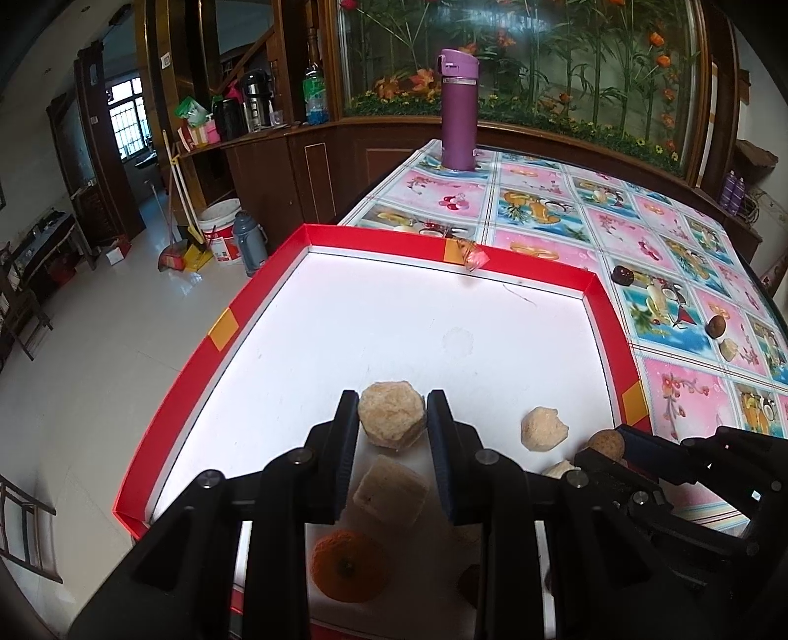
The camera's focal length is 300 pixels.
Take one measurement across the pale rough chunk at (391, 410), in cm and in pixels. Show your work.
Actual span ≈ 2.8 cm
Edge pixels: (390, 381), (393, 450)
Apparent span = √((393 − 390)² + (450 − 381)²) = 69 px
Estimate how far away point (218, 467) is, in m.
0.13
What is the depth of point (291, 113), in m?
1.16
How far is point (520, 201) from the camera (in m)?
0.38
